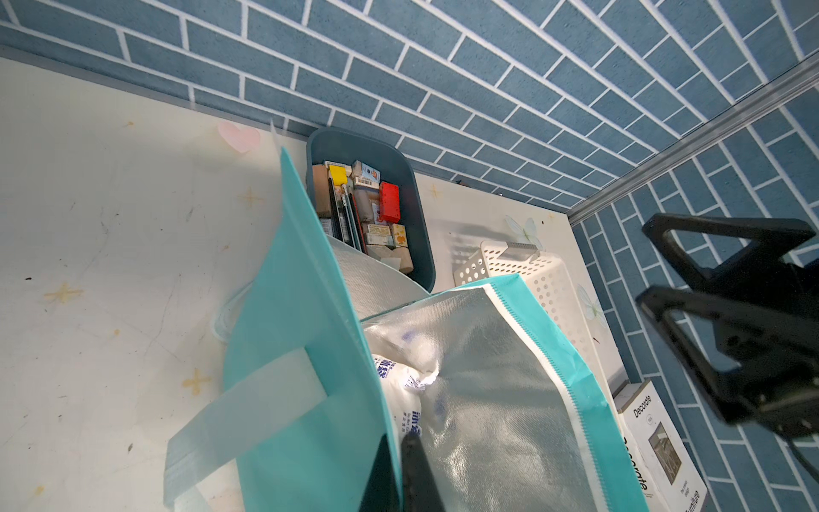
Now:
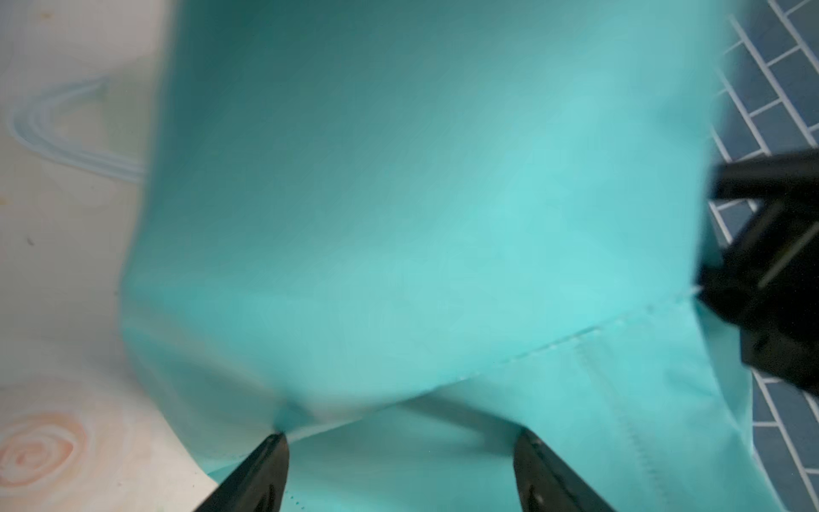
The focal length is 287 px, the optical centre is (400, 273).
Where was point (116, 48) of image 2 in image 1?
[262, 256]
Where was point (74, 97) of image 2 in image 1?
[242, 300]
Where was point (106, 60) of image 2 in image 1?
[257, 267]
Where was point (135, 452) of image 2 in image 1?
out of view
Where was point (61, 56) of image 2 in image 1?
[237, 274]
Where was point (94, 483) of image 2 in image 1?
out of view
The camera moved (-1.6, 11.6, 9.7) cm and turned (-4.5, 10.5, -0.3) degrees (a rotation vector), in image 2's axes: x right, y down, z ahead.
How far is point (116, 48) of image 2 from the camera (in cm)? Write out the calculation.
Same point in image 1: (262, 256)
Lens distortion: small, but non-square pixels can throw off triangulation
Depth by eye: about 22.3 cm
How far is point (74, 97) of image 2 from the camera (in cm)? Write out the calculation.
Same point in image 1: (242, 300)
Lens distortion: small, but non-square pixels can throw off triangulation
Depth by eye: about 19.7 cm
